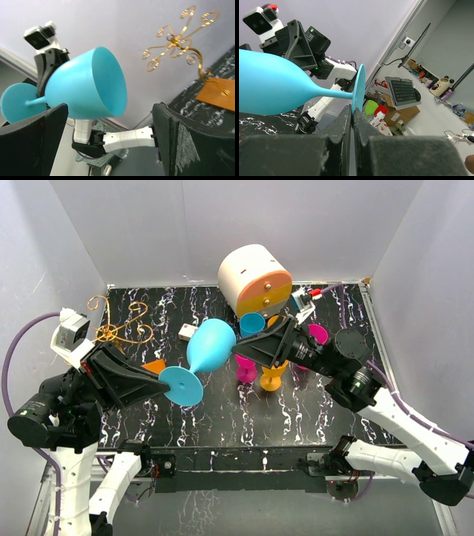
**Question:** Say how far the tool tip is from the rack seen at [176, 40]. A rough figure will do.
**Answer:** My estimate: 383 mm.

